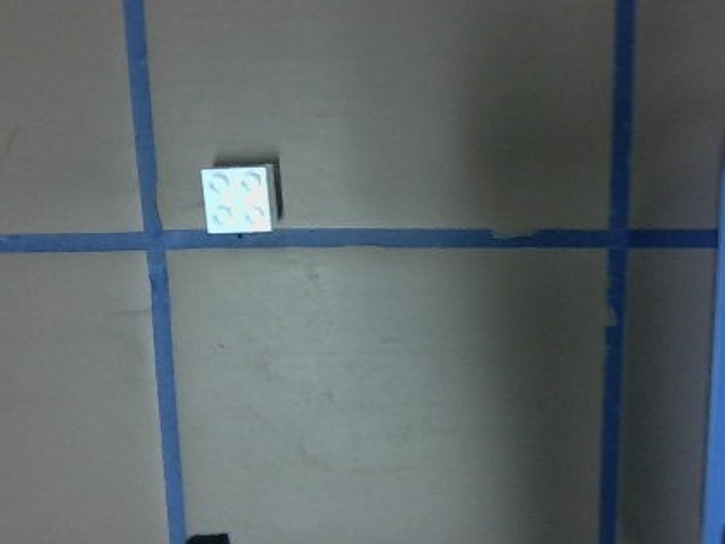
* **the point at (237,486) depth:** 45 centimetres
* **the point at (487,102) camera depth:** 40 centimetres
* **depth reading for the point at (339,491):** 45 centimetres
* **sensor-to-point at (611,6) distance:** 38 centimetres
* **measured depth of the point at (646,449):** 43 centimetres
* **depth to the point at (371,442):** 44 centimetres
